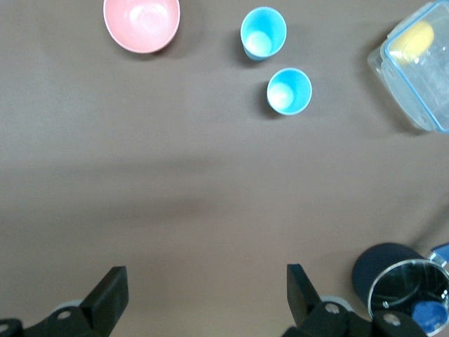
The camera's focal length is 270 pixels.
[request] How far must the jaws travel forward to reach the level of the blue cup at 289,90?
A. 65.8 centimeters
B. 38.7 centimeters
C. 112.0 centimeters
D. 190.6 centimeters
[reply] B
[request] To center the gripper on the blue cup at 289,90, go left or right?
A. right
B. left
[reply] A
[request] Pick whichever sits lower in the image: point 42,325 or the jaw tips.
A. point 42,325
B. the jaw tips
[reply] A
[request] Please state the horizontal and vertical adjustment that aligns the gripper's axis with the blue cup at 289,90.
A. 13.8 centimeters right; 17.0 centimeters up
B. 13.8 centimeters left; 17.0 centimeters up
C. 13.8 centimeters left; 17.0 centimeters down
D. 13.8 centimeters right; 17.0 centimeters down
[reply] A
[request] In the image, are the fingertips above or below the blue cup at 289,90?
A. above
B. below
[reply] B
